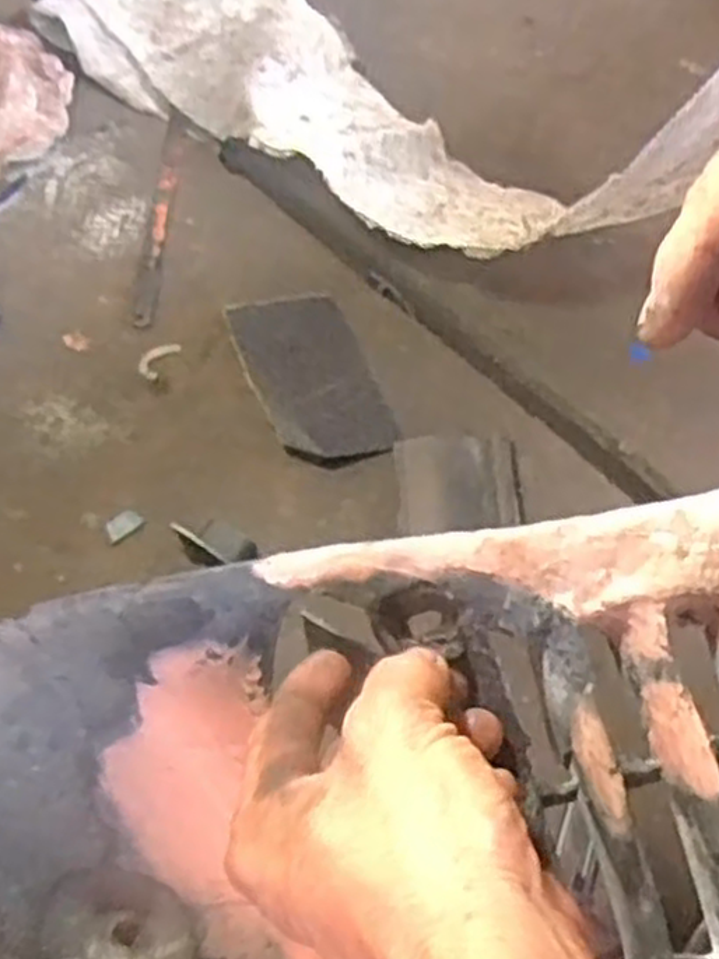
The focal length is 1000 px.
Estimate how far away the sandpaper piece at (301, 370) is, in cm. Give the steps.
Edge pixels: (276, 299), (351, 461)
Real span ≈ 10.4 cm
Apparent span = sqrt((351 - 276)^2 + (461 - 299)^2) = 179 px
Depth = focal length * real span / apparent span = 1000 * 10.4 / 179 = 58.1 cm
